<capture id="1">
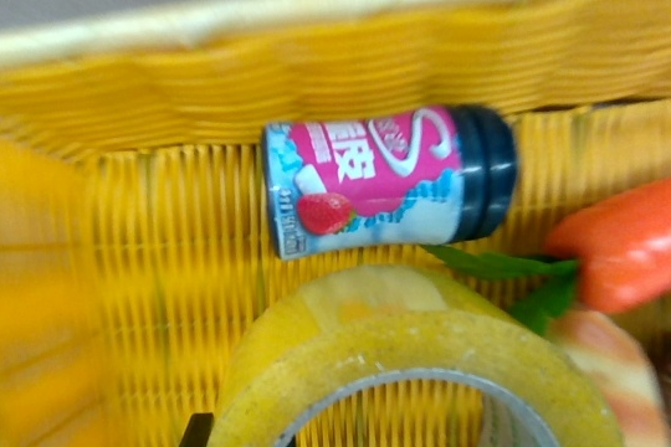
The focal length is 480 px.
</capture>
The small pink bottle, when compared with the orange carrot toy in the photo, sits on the left.
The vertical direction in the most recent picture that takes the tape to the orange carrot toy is up.
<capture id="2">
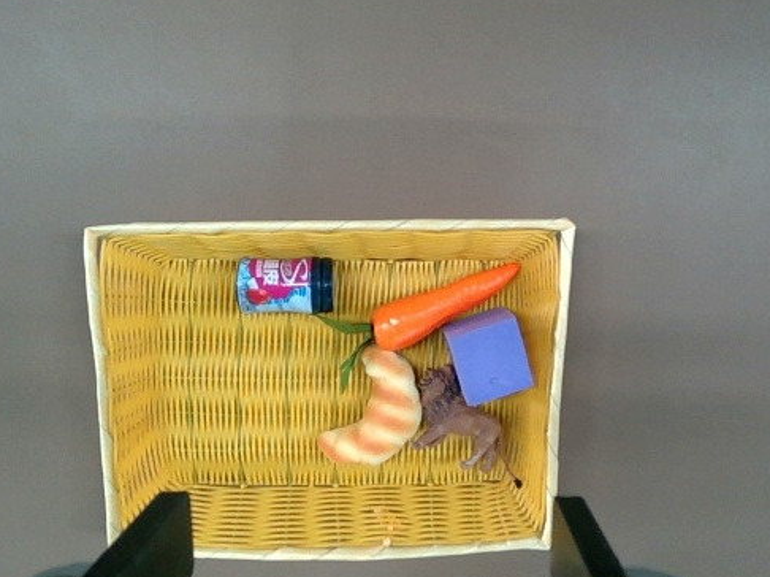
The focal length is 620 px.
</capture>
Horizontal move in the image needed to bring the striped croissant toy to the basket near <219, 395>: left.
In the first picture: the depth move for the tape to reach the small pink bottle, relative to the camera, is closer
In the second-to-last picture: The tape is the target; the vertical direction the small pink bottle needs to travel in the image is down.
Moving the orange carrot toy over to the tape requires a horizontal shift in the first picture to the left.
